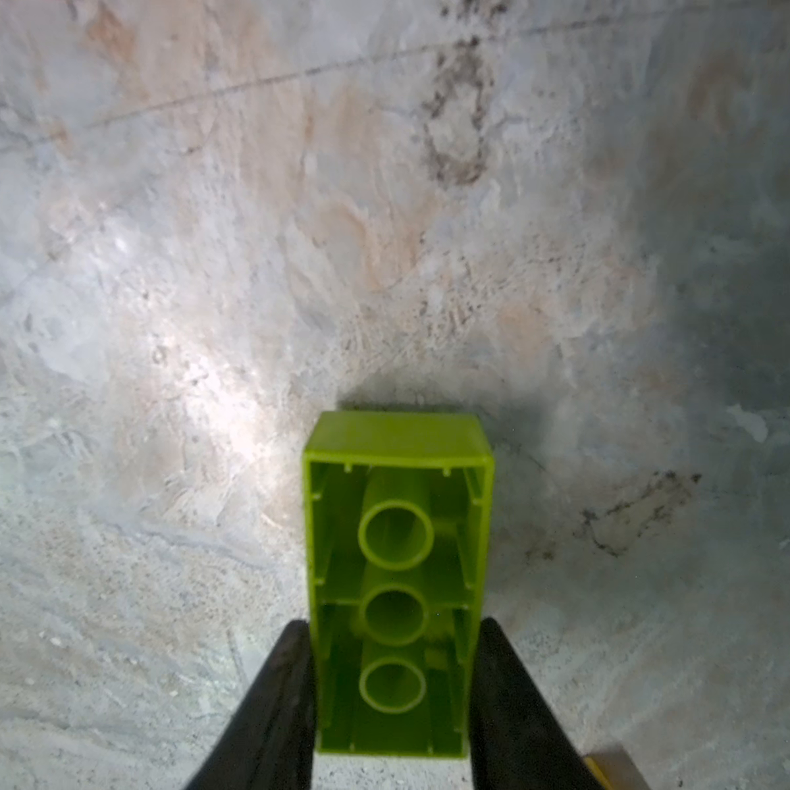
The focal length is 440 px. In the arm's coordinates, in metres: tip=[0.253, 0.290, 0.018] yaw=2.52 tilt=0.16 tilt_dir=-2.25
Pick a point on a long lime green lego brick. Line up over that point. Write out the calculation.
Long lime green lego brick: pixel (396, 548)
Spot straight below the gripper: (387, 643)
Gap right in the picture ≈ 0.002 m
Gap up in the picture ≈ 0.027 m
Picture right, in the arm's axes = (cos(yaw), sin(yaw)) = (cos(2.52), sin(2.52)) = (-0.813, 0.582)
Picture up, in the arm's axes = (-sin(yaw), cos(yaw)) = (-0.582, -0.813)
Move = gap right × picture right + gap up × picture up = 0.002 × (-0.813, 0.582) + 0.027 × (-0.582, -0.813) = (-0.017, -0.021) m
Target = tip + move = (0.253, 0.290) + (-0.017, -0.021) = (0.236, 0.269) m
Distance to move = √((-0.017)² + (-0.021)²) = 0.027 m
Already lined up (within 0.02 m)? 0.027 ≥ 0.02, so no
